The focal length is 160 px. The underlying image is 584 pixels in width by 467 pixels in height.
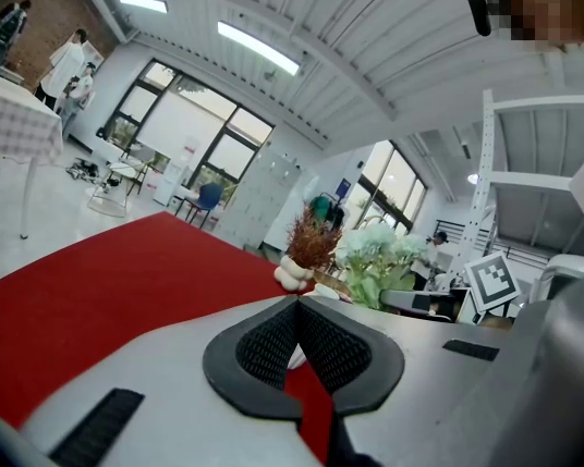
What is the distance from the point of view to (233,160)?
317.3 cm

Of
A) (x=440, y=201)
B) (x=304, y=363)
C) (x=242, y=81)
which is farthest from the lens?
(x=440, y=201)

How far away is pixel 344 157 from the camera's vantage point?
11.875ft

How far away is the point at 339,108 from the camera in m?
2.193

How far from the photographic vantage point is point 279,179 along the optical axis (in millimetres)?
2891

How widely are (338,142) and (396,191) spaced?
2790 millimetres

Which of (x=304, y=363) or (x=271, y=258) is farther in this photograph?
(x=271, y=258)

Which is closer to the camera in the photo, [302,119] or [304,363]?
[304,363]

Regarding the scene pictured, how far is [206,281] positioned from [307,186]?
10.789 ft

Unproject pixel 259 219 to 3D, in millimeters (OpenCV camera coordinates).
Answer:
(-584, -253, 2950)

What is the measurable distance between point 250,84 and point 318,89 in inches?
62.44

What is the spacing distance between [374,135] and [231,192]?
2.927 m

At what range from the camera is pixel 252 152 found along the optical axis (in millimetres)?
3240

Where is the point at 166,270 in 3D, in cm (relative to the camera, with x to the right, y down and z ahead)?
(-22.1, 7.0, 25.1)

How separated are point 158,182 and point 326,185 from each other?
134.70 inches

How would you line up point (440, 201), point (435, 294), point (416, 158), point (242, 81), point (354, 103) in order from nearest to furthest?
point (435, 294)
point (354, 103)
point (242, 81)
point (416, 158)
point (440, 201)

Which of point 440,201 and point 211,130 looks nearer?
point 211,130

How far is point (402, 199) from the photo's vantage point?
4.676 metres

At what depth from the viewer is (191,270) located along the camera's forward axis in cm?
30.0

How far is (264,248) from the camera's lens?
9.929 feet

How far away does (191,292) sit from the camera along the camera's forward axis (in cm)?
24.5

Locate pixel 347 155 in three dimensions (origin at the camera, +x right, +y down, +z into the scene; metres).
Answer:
(1.352, -1.900, 3.627)

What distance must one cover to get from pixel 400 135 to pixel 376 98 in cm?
60.2
